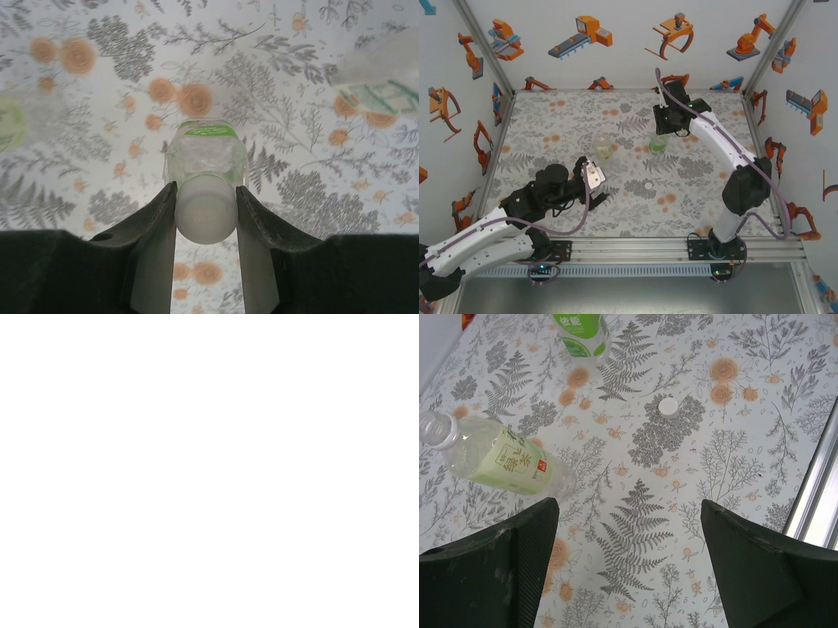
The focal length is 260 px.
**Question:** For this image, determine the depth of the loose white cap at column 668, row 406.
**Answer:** 37.2 centimeters

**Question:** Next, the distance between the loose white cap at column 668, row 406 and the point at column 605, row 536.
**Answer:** 20.5 centimeters

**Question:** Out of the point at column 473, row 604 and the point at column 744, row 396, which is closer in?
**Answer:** The point at column 473, row 604

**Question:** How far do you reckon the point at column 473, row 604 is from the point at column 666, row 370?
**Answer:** 40.1 centimeters

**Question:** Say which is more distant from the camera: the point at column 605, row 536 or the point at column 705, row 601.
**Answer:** The point at column 605, row 536

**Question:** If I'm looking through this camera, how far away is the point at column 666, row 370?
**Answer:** 40.3 centimeters

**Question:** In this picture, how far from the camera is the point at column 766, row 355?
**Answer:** 36.8 centimeters

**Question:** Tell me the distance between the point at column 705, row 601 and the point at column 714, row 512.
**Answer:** 22.9 centimeters

